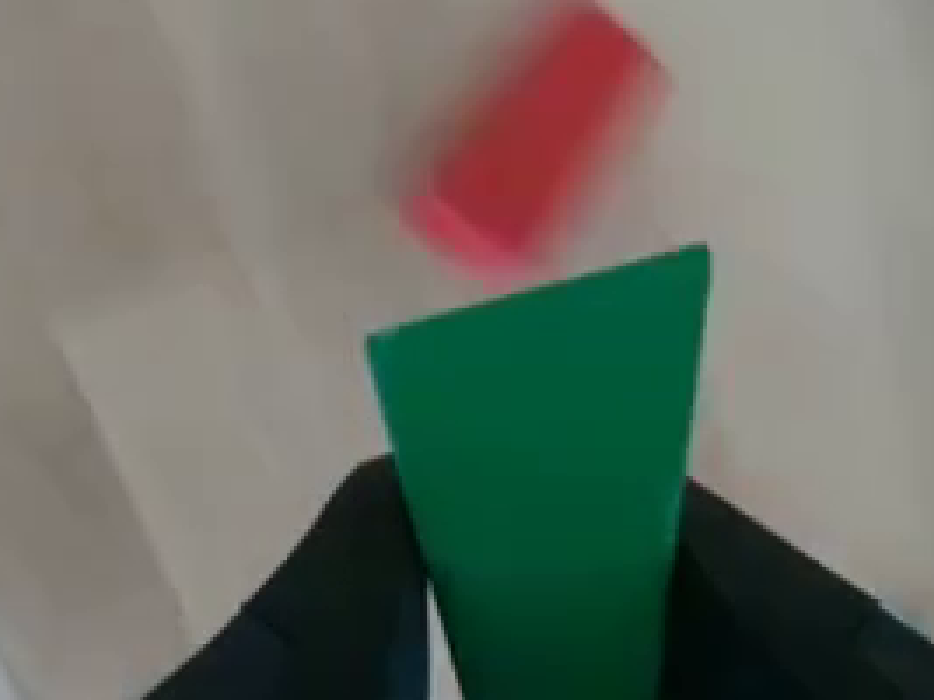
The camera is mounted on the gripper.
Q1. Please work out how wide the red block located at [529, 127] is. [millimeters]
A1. A gripper closing on the red block located at [529, 127] needs an opening of about 34 millimeters.

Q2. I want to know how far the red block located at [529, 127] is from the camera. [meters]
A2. The camera is separated from the red block located at [529, 127] by 0.26 meters.

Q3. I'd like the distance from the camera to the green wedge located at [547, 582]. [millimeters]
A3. The green wedge located at [547, 582] sits 84 millimeters from the camera.

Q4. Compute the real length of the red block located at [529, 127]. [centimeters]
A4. Along its longest axis, the red block located at [529, 127] measures 7 centimeters.

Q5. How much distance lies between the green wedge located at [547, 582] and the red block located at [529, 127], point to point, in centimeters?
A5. A straight line from the green wedge located at [547, 582] to the red block located at [529, 127] would be 18 centimeters long.

